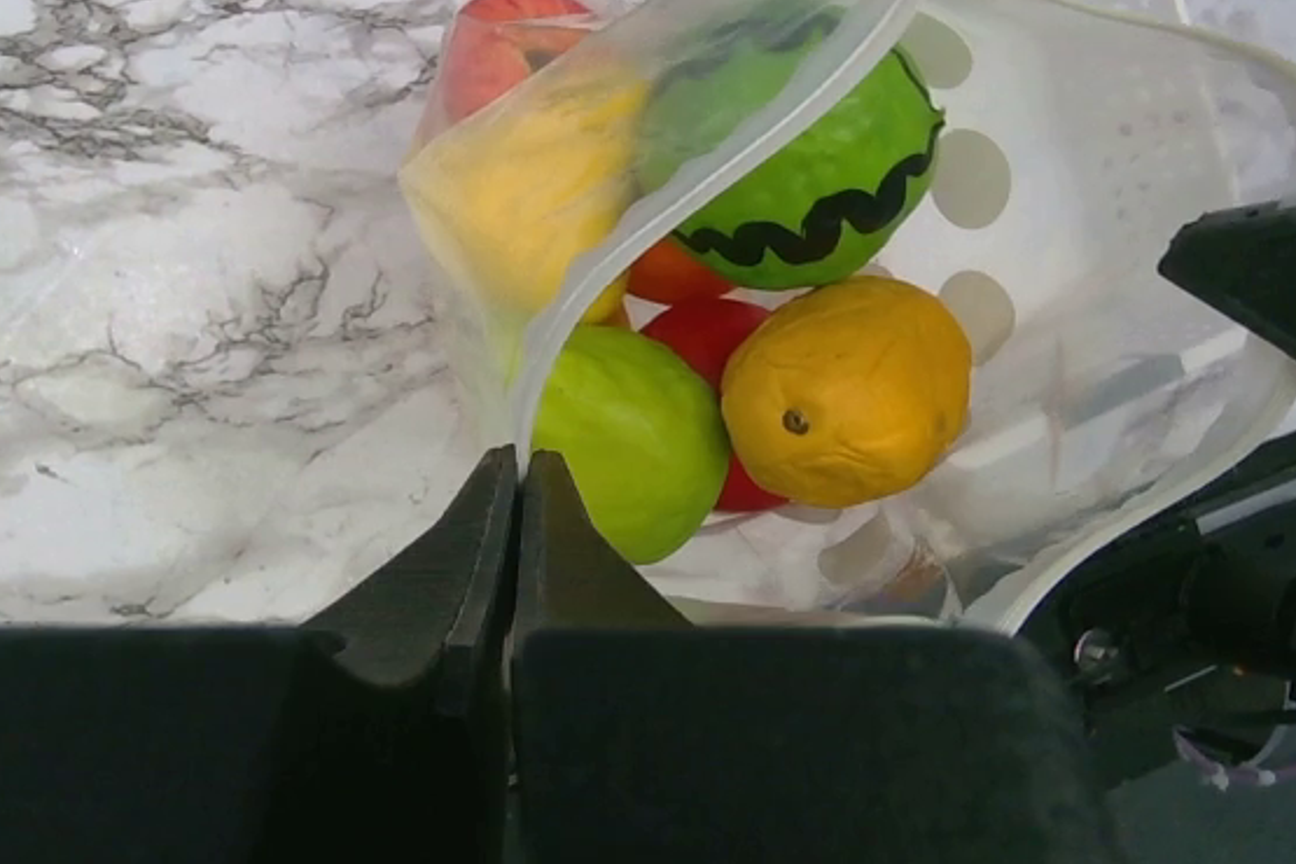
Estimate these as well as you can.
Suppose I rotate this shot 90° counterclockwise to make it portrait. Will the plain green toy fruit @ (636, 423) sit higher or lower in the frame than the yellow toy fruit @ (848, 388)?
lower
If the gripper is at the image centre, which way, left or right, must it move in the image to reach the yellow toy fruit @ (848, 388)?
right
